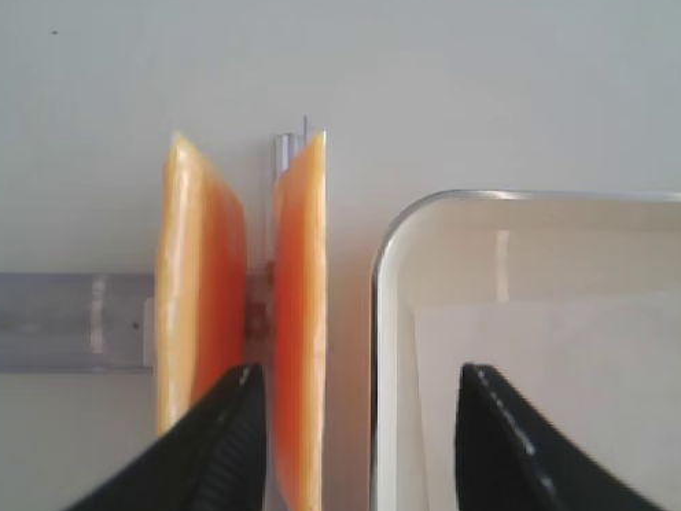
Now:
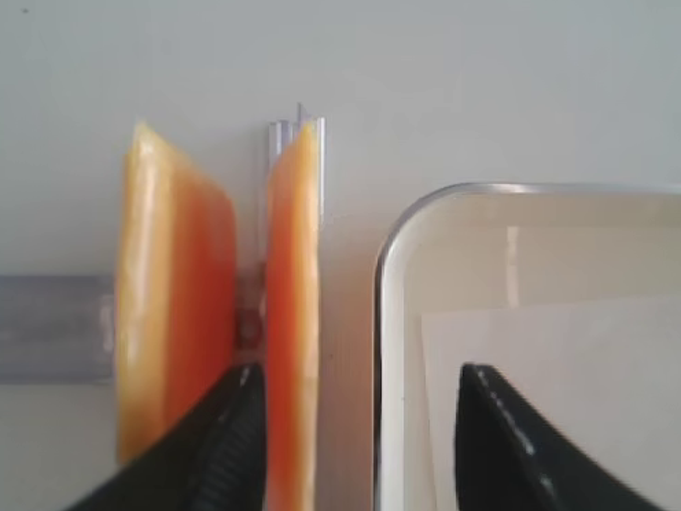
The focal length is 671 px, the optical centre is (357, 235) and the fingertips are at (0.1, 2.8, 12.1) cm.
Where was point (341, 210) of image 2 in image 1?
[338, 214]
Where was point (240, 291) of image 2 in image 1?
[250, 288]
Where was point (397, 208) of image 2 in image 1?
[391, 212]
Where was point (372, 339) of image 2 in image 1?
[369, 334]
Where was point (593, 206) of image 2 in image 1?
[578, 211]
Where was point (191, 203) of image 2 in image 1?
[214, 204]
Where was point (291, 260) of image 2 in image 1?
[302, 258]
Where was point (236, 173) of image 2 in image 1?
[245, 181]
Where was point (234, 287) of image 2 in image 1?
[245, 283]
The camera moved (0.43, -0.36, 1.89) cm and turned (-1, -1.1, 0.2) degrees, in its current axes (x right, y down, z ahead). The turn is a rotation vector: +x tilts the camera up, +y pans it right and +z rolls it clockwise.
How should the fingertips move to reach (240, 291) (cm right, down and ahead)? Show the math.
Match in image 1: (250, 288)
Lens distortion: small
With the camera's turn undone = (250, 288) rotated by (1, 1.1, -0.2) degrees = (263, 276)
Parallax in x = 263 - 240 = 23 px
Pixels from centre = 263 - 357 = -94 px
Depth = (focal length · move right - pixels from centre · move ahead) / parallax = (671 · 0.43 - (-94) · 1.89) / 23 = (288.53 - (-177.66)) / 23 = 466.19 / 23 = 20.3 cm
Right of the camera = (x - centre x) · depth / focal length = (240 - 357) · 20.3 / 671 = -3.5 cm
Down from the camera = (y - centre y) · depth / focal length = (291 - 235) · 20.3 / 671 = 1.7 cm
From the fingertips = (right, down, depth) - fingertips = (-3.5, 1.7, 20.3) - (0.1, 2.8, 12.1) = (-3.6, -1.1, 8.2) cm
Would the fingertips close on that exact spot? no
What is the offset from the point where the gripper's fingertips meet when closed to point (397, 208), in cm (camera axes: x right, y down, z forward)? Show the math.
Match in image 1: (391, 212)
Lens distortion: small
With the camera's turn undone = (391, 212) rotated by (1, 1.1, -0.2) degrees = (404, 200)
Parallax in y = 200 - 208 = -8 px, too small to triangulate
Depth by eye ≈ 22.0 cm
Right of the camera = (x - centre x) · depth / focal length = (397 - 357) · 22.0 / 671 = 1.3 cm
Down from the camera = (y - centre y) · depth / focal length = (208 - 235) · 22.0 / 671 = -0.9 cm
From the fingertips = (right, down, depth) - fingertips = (1.3, -0.9, 22.0) - (0.1, 2.8, 12.1) = (1.2, -3.7, 9.9) cm
Would the fingertips close on that exact spot? no
